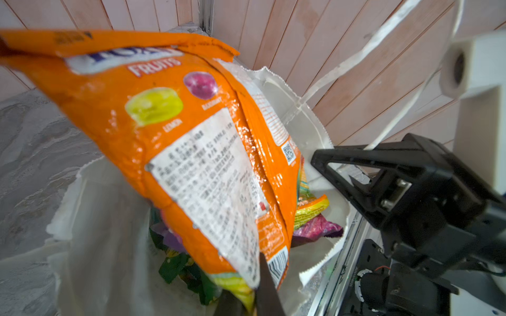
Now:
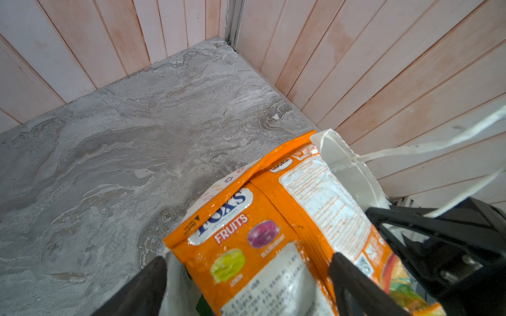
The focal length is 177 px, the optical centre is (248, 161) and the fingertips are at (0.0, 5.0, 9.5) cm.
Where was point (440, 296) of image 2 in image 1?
[382, 226]
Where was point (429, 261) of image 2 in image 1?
[369, 195]
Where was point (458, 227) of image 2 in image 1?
[390, 152]
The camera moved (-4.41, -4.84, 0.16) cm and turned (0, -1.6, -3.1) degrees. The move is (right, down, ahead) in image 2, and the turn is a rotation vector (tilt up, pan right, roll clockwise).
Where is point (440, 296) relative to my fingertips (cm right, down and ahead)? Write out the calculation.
Same point in image 1: (382, 226)
Lens distortion: small
Corrected for the turn = (382, 226) rotated by (0, 1.6, 3.1) degrees = (386, 235)
Parallax in y = 235 - 296 = -61 px
Pixels from centre = 235 - 161 = 74 px
Depth = (focal length * move down - pixels from centre * move ahead) / parallax = (177 * (-4.84) - 74 * 0.16) / (-61) = (-856.68 - 11.84) / (-61) = -868.52 / (-61) = 14.2 cm
Right of the camera ≈ 15.5 cm
Down from the camera ≈ 10.2 cm
From the fingertips = (right, down, depth) - fingertips = (15.5, 10.2, 14.2) - (0.0, 5.0, 9.5) = (15.5, 5.2, 4.7) cm
Would the fingertips close on that exact spot? no
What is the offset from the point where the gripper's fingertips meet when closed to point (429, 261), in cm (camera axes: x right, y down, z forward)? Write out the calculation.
Same point in image 1: (369, 195)
Lens distortion: small
Corrected for the turn = (369, 195) rotated by (0, 1.6, 3.1) degrees = (374, 202)
Parallax in y = 202 - 261 = -59 px
Pixels from centre = 202 - 161 = 41 px
Depth = (focal length * move down - pixels from centre * move ahead) / parallax = (177 * (-4.84) - 41 * 0.16) / (-59) = (-856.68 - 6.56) / (-59) = -863.24 / (-59) = 14.6 cm
Right of the camera ≈ 14.9 cm
Down from the camera ≈ 7.7 cm
From the fingertips = (right, down, depth) - fingertips = (14.9, 7.7, 14.6) - (0.0, 5.0, 9.5) = (14.9, 2.7, 5.1) cm
Would the fingertips close on that exact spot? no
